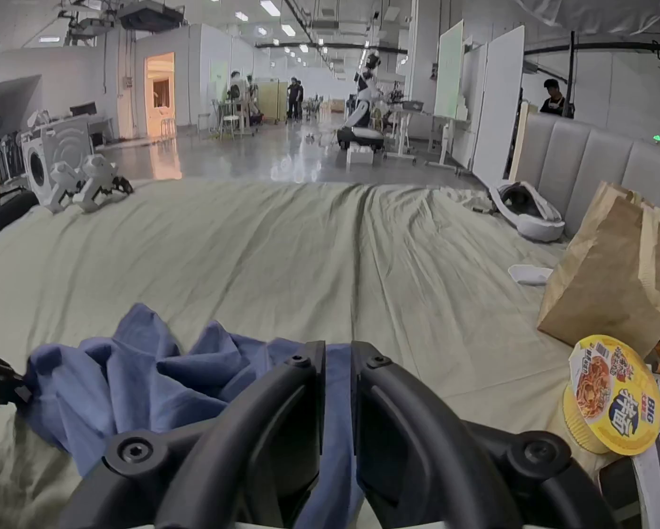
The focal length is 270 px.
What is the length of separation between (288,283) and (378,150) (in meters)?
3.848

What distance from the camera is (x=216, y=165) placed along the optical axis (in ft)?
10.482

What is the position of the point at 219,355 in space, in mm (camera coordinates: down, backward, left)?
(105, -280, 124)

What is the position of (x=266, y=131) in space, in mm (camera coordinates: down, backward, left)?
(-2906, -5350, 1426)

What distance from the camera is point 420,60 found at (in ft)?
13.631

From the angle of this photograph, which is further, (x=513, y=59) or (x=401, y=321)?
(x=513, y=59)

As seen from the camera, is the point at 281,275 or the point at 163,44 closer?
the point at 281,275

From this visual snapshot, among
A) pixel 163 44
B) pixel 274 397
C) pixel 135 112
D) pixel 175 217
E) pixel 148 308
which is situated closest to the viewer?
pixel 274 397

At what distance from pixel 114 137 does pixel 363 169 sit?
657.8 centimetres

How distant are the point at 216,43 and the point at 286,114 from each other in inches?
112.68

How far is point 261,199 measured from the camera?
2.415ft

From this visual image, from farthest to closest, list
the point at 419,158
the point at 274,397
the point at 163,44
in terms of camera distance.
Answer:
the point at 163,44
the point at 419,158
the point at 274,397

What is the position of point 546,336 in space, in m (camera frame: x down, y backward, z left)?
(0.125, -0.329, -0.341)

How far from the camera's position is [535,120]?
2.193 feet

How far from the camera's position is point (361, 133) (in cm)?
357.5

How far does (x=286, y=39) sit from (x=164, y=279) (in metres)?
7.428

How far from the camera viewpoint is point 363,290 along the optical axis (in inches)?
16.83

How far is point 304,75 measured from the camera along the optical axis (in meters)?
5.449

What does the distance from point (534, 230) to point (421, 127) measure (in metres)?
4.711

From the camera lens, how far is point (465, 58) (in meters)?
2.829

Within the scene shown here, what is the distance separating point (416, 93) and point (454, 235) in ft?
17.479

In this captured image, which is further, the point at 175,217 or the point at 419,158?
the point at 419,158

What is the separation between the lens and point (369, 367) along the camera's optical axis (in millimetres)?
87
